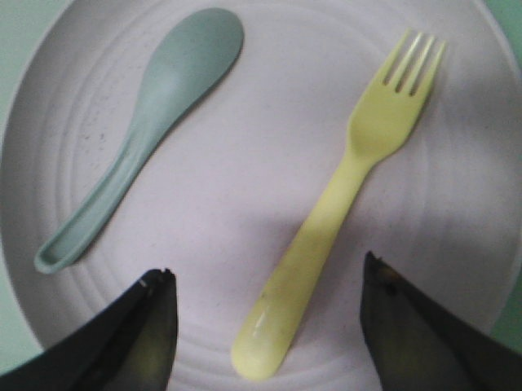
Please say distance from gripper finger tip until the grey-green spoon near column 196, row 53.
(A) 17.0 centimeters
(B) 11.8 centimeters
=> B
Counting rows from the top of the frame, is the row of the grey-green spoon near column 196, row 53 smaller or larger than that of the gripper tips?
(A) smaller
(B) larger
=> A
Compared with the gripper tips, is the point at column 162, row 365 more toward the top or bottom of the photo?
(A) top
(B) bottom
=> B
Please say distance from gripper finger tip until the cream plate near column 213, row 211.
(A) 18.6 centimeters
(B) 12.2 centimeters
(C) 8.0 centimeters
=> C
